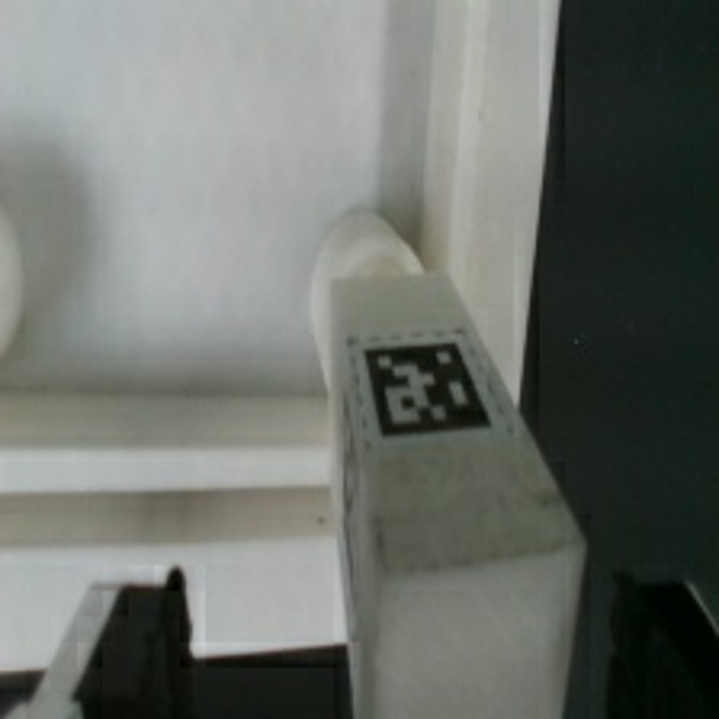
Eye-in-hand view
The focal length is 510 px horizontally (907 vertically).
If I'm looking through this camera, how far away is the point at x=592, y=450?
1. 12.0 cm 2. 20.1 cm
2

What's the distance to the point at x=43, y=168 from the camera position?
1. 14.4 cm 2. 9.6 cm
1

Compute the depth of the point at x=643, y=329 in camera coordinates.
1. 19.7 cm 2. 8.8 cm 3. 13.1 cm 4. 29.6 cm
1

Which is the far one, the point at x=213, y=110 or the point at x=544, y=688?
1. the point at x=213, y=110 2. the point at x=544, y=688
1

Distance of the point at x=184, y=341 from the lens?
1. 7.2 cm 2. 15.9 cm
2

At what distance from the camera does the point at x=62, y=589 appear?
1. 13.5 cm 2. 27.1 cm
1

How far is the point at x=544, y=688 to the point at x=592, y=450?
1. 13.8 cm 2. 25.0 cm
1

